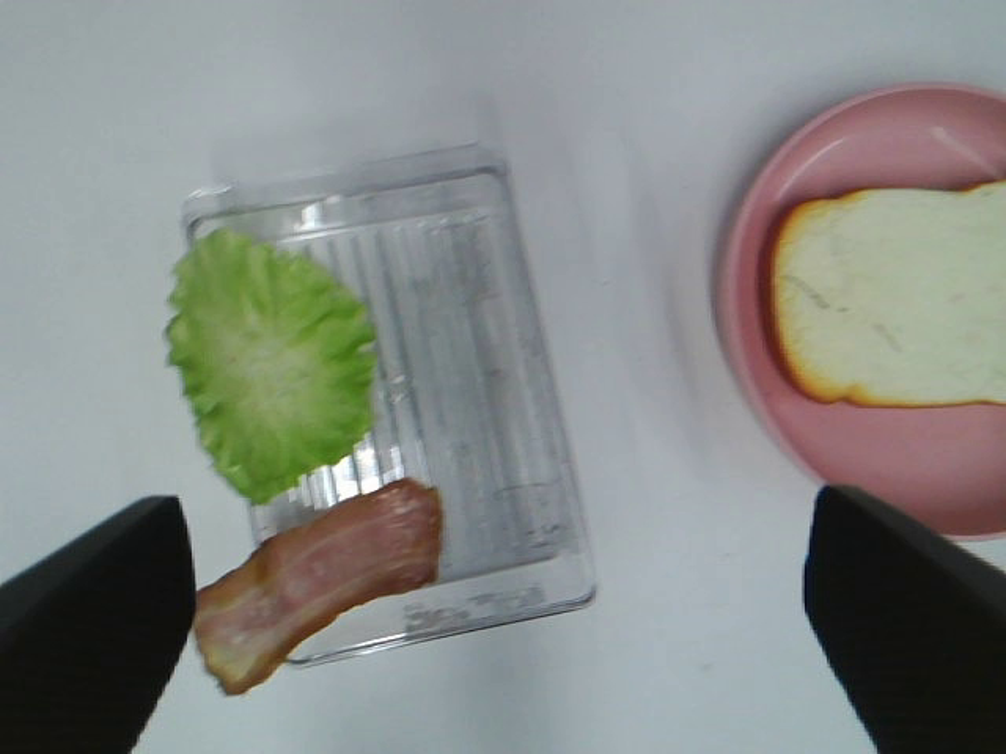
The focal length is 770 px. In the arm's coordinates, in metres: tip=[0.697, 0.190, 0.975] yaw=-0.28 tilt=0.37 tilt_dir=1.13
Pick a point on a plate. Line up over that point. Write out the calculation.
Plate: at (934, 462)
Going straight down, the gripper lands at: (457, 409)
Gap right in the image ≈ 0.226 m
Gap up in the image ≈ -0.022 m
Image right, in the arm's axes = (cos(yaw), sin(yaw)) = (cos(-0.28), sin(-0.28)) = (0.961, -0.276)
Image up, in the arm's axes = (-sin(yaw), cos(yaw)) = (0.276, 0.961)
Move = gap right × image right + gap up × image up = 0.226 × (0.961, -0.276) + (-0.022) × (0.276, 0.961) = (0.211, -0.084) m
Target = tip + move = (0.697, 0.190) + (0.211, -0.084) = (0.908, 0.106) m
Distance to move = √(0.211² + (-0.084)²) = 0.227 m
Already lined up (within 0.02 m)? 0.227 ≥ 0.02, so no
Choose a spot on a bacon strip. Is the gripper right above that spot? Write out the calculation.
Bacon strip: at (371, 549)
Going straight down, the gripper lands at: (457, 409)
Gap right in the image ≈ -0.038 m
Gap up in the image ≈ -0.062 m
Image right, in the arm's axes = (cos(yaw), sin(yaw)) = (cos(-0.28), sin(-0.28)) = (0.961, -0.276)
Image up, in the arm's axes = (-sin(yaw), cos(yaw)) = (0.276, 0.961)
Move = gap right × image right + gap up × image up = -0.038 × (0.961, -0.276) + (-0.062) × (0.276, 0.961) = (-0.054, -0.049) m
Target = tip + move = (0.697, 0.190) + (-0.054, -0.049) = (0.643, 0.141) m
Distance to move = √((-0.054)² + (-0.049)²) = 0.073 m
Lined up (within 0.02 m)? 0.073 ≥ 0.02, so no
